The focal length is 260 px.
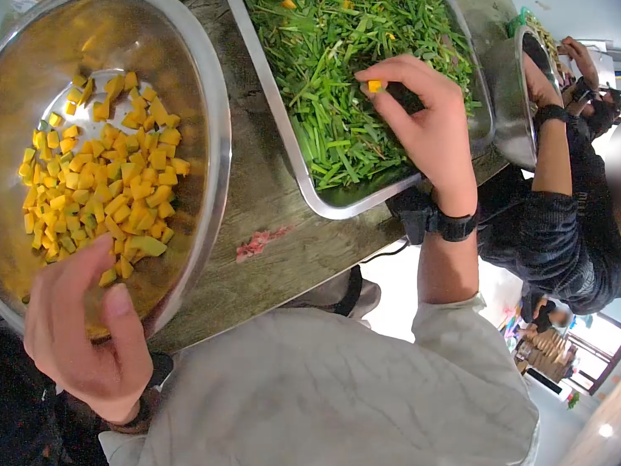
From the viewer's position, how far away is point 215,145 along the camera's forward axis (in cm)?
13.1

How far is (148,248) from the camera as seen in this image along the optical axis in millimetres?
190

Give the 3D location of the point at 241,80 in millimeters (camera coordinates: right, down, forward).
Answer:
(-68, -153, 219)

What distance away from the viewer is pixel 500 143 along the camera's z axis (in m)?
0.325

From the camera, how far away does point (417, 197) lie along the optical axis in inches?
10.43

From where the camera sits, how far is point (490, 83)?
0.273 metres

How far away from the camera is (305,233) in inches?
11.22

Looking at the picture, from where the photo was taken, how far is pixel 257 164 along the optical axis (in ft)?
0.811

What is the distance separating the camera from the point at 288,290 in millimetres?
296

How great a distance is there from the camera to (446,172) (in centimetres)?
21.5
